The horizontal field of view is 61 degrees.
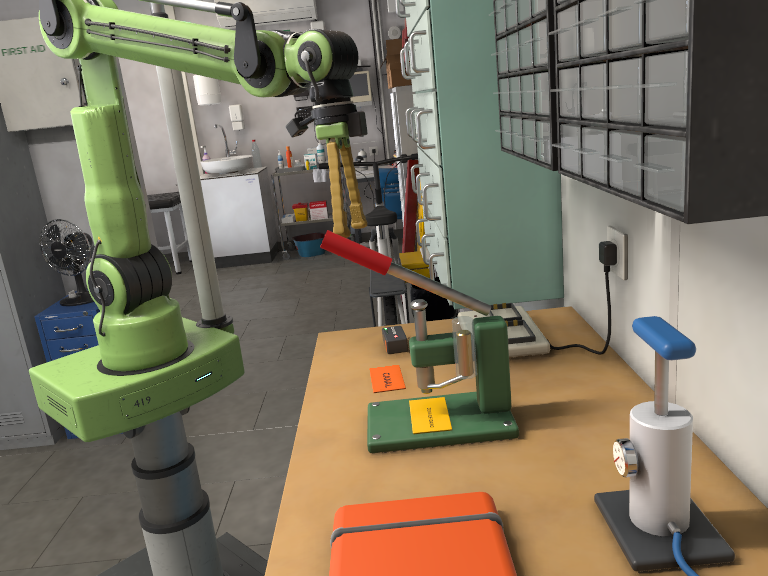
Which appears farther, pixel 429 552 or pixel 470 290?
pixel 470 290

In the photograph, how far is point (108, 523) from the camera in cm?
238.4

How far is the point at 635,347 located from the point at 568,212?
16.81 inches

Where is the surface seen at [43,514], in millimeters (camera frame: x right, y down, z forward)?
(-1308, 870, 2485)

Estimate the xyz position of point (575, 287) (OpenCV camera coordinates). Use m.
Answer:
(0.437, -0.001, 1.476)

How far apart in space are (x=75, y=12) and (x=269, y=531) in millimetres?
1730

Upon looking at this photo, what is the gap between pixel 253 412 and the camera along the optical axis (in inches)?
123.59

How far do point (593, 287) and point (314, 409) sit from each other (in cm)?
63.3

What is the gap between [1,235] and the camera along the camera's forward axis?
2.78 m

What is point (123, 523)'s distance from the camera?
2374 mm

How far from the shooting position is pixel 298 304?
477.8 centimetres

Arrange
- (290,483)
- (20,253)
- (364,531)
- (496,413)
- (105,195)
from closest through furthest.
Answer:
(364,531), (290,483), (496,413), (105,195), (20,253)

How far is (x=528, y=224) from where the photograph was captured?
1.52m

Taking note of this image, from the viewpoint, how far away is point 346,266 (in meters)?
5.73

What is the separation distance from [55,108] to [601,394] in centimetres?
275.1

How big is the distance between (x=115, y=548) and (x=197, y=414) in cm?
98.5

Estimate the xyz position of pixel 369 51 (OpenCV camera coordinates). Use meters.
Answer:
(-0.137, -2.242, 6.131)

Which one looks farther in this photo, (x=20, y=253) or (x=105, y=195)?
(x=20, y=253)

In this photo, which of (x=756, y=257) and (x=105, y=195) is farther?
(x=105, y=195)

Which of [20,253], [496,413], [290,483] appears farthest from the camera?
[20,253]

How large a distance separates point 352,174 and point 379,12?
18.100 feet

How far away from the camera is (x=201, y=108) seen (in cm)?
624.6

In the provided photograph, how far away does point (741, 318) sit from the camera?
0.79 meters
